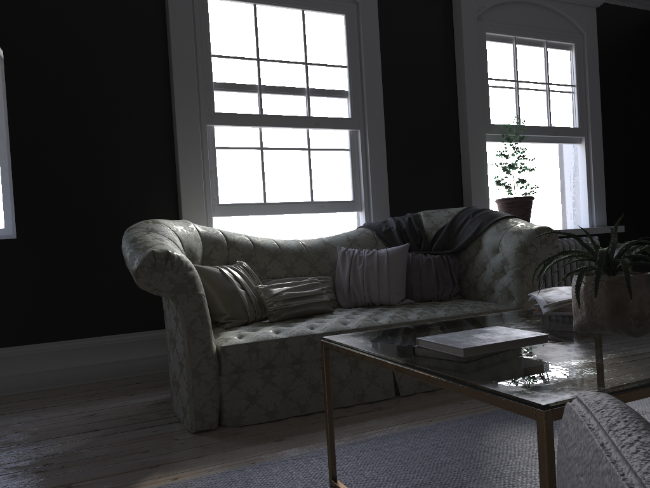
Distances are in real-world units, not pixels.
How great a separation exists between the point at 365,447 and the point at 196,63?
10.6 ft

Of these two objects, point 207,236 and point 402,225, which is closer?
point 207,236

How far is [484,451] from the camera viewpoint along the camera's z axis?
236cm

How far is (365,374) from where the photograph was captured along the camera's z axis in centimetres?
320

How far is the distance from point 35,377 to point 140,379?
711 mm

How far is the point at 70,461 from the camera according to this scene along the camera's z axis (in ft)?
8.38

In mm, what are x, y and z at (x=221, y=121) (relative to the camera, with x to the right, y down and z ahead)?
(-822, -1057, 4459)

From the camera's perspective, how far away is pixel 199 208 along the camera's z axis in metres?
4.36

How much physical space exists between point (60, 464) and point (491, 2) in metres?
5.39

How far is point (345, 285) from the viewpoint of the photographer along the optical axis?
3.99 m

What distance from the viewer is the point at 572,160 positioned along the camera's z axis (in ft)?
21.0

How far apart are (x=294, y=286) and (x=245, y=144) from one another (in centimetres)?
157

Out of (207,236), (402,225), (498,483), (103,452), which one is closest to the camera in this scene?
(498,483)

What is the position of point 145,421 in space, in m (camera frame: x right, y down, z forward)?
(-0.99, 0.91, 3.09)

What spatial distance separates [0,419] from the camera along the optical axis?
10.9ft

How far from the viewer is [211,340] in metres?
2.88

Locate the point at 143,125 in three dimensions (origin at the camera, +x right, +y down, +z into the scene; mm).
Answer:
(-1392, -995, 4322)

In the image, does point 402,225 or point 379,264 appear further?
point 402,225

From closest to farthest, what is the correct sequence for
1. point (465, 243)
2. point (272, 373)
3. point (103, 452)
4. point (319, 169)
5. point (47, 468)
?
point (47, 468), point (103, 452), point (272, 373), point (465, 243), point (319, 169)

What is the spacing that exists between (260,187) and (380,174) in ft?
3.61

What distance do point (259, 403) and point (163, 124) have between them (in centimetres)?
248

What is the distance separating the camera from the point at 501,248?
12.8 ft
